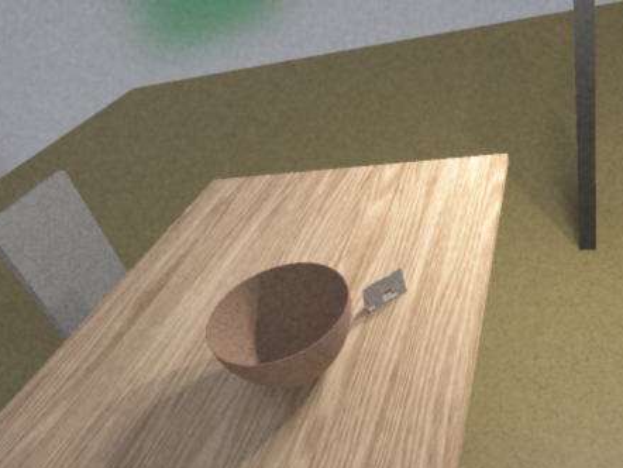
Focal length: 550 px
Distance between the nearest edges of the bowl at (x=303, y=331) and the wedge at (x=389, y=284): 5.9 cm
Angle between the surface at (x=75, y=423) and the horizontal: 0°
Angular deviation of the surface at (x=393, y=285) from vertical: 0°
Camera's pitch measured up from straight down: 59°
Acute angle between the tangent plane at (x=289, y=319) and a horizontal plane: 52°
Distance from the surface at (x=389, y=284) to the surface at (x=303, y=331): 19.4 cm
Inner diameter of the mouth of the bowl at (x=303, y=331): 25.6 cm
